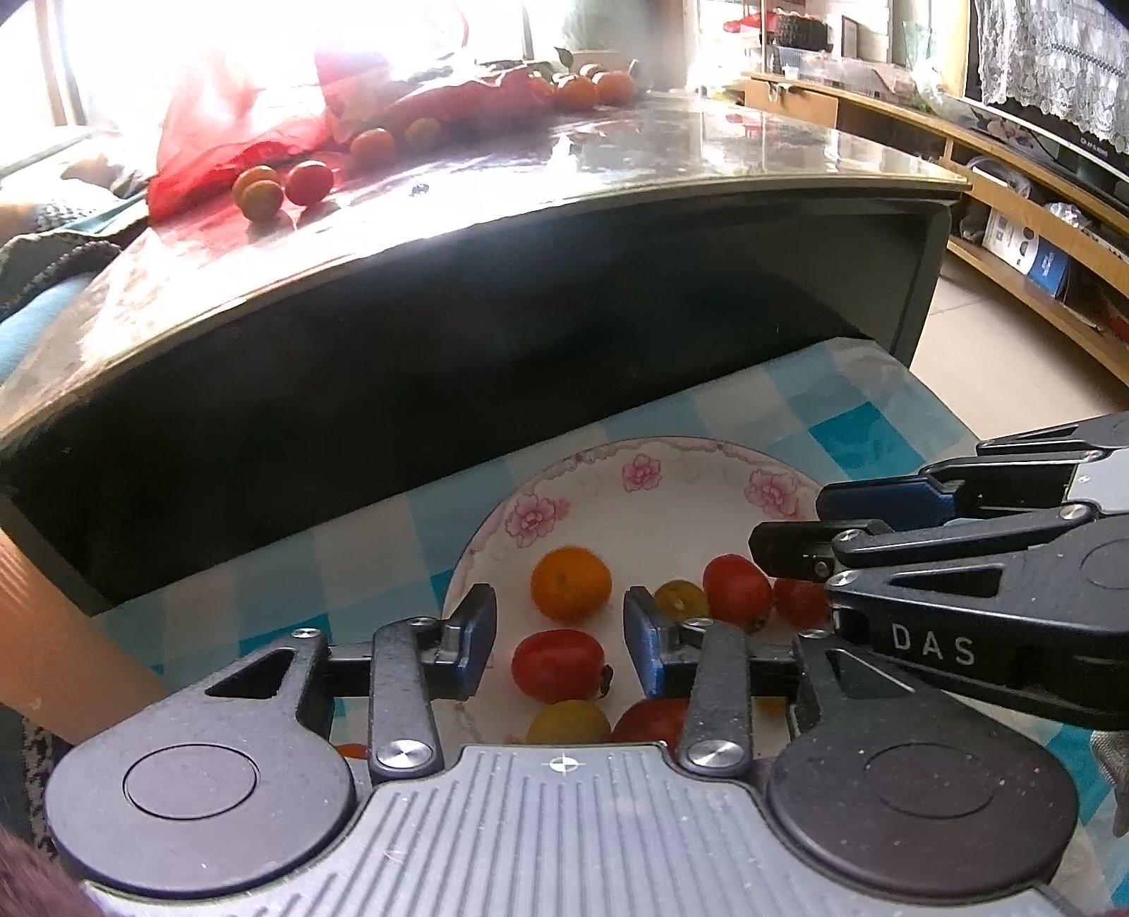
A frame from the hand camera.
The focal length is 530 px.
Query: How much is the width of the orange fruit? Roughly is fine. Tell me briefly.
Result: It measures about 0.03 meters.
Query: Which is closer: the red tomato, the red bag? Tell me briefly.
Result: Pretty sure it's the red tomato.
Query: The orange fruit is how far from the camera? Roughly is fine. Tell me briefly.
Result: Around 0.20 meters.
